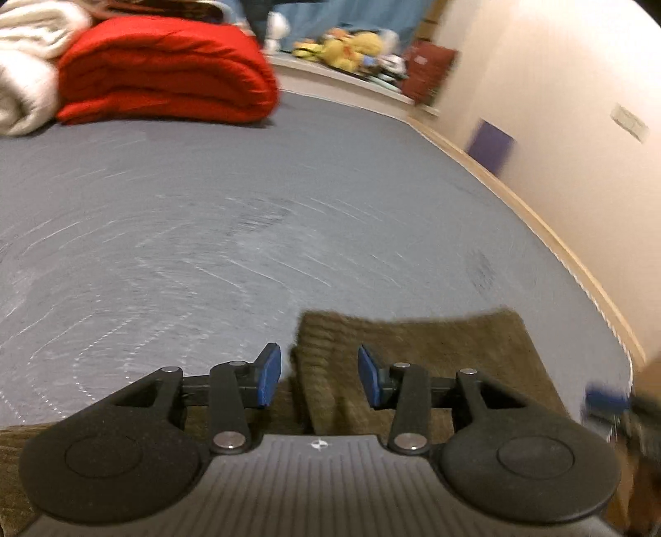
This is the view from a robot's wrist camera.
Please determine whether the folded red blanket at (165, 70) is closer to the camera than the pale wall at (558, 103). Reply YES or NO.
YES
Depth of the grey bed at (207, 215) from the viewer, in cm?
41.1 centimetres
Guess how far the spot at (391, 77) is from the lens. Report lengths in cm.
141.9 centimetres
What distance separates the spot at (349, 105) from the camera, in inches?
52.5 inches
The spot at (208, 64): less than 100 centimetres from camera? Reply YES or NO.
YES
